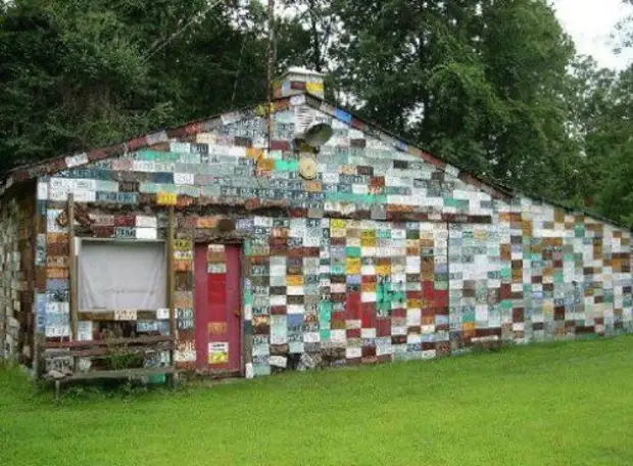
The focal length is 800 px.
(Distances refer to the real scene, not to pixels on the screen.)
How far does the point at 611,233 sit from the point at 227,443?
10546 mm

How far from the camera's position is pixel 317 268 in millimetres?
12070

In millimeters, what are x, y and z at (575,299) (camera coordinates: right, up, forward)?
(4811, -1243, 14828)

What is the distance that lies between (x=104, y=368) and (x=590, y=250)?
935 cm

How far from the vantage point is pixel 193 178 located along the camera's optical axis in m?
11.2

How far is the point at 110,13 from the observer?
19000mm

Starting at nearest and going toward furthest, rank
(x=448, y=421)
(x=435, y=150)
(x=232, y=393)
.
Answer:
(x=448, y=421), (x=232, y=393), (x=435, y=150)

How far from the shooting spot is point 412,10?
23688 mm

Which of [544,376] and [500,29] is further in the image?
[500,29]

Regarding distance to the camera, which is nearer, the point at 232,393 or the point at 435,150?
the point at 232,393

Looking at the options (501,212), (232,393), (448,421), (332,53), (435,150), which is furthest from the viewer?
(332,53)

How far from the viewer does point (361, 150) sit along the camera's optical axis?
41.5 feet

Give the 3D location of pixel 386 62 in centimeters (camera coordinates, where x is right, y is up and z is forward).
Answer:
(208, 506, 2373)

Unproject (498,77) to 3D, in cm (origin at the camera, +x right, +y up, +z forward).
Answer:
(552, 472, 2416)

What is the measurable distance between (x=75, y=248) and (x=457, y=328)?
252 inches

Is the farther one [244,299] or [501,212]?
[501,212]

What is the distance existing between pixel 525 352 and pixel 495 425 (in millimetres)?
5879

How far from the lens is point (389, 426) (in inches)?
306

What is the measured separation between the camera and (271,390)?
1014 cm

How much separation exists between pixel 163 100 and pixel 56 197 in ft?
38.4

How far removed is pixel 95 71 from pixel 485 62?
37.8 feet

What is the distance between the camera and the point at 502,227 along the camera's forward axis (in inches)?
552

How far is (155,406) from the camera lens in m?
9.12
